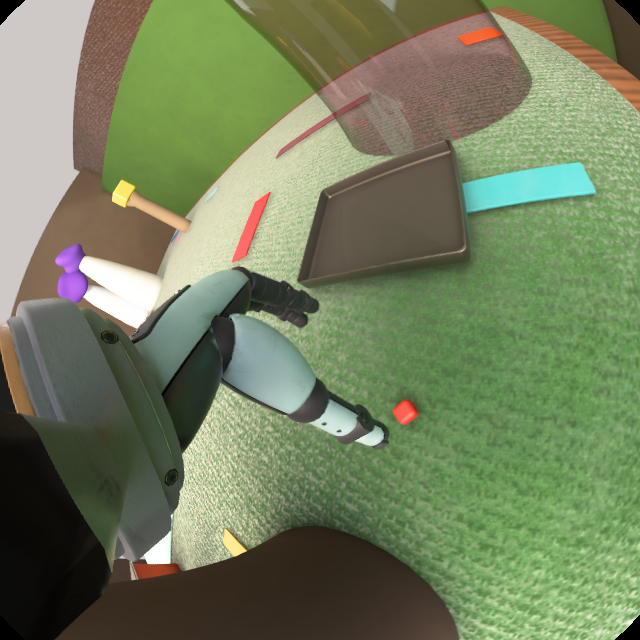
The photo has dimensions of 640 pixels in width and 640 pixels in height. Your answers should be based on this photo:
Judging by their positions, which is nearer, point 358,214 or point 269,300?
point 269,300

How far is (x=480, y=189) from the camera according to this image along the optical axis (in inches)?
9.40

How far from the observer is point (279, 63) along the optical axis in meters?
1.000

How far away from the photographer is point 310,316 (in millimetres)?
380

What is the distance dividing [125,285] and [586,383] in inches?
81.19

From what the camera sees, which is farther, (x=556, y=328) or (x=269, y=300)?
(x=556, y=328)

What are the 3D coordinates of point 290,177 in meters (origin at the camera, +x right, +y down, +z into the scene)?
(-0.079, -0.384, 0.633)

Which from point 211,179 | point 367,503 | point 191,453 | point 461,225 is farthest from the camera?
point 211,179

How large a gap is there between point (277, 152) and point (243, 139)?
1.205 metres

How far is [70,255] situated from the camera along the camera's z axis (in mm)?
1143

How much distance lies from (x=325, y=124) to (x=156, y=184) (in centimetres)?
258.4

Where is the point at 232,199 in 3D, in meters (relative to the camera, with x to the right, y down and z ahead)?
(-0.371, -0.511, 0.990)

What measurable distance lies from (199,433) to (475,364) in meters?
0.558

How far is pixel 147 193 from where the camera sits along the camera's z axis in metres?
2.382

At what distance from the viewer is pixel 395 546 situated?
18.0cm

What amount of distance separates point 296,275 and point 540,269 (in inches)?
14.13

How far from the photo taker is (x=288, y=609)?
10.7 centimetres

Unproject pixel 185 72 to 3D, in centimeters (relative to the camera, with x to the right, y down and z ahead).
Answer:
(-89.1, -163.9, 101.2)

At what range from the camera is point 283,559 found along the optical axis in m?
0.175

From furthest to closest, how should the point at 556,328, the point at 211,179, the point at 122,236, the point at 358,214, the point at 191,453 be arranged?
the point at 122,236
the point at 211,179
the point at 191,453
the point at 358,214
the point at 556,328

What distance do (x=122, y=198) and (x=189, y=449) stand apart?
164.6cm

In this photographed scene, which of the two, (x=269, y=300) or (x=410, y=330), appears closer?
(x=269, y=300)

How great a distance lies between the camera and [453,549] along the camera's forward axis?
146mm
